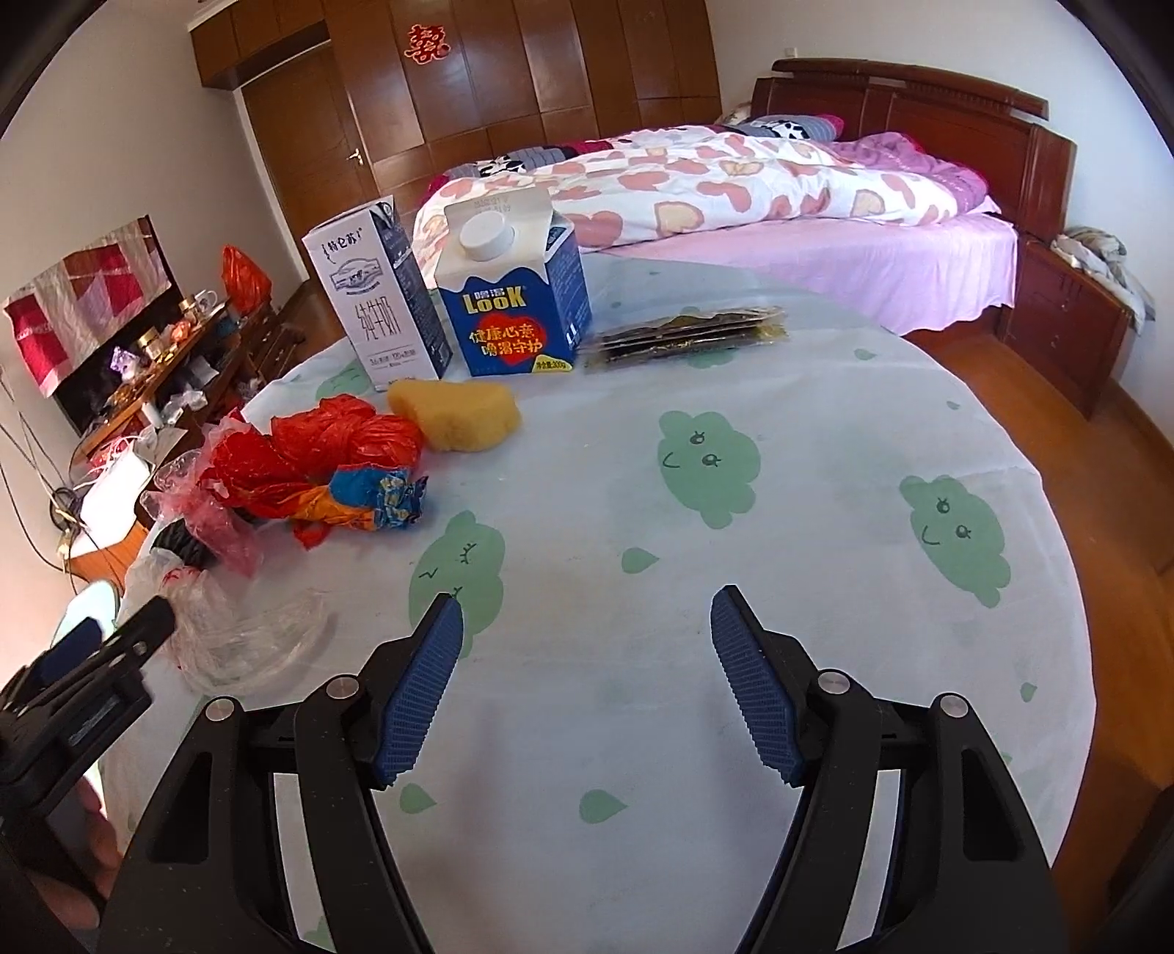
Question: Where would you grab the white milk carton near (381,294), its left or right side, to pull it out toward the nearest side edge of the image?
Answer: Left

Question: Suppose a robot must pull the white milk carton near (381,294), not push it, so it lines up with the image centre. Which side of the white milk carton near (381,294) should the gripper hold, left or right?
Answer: Right

